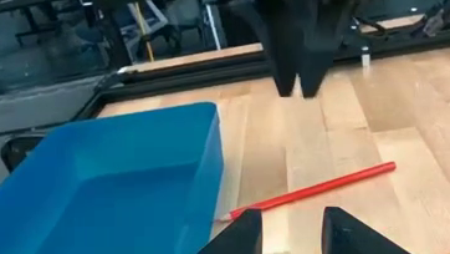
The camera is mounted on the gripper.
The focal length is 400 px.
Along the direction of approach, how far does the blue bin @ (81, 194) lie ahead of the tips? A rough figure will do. 30 cm
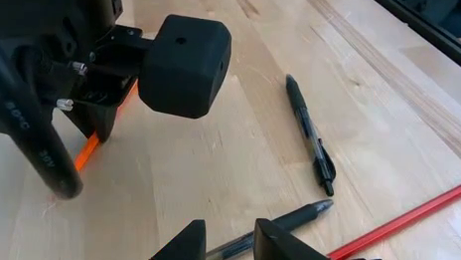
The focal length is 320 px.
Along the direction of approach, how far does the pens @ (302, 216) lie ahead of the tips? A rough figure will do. 9 cm
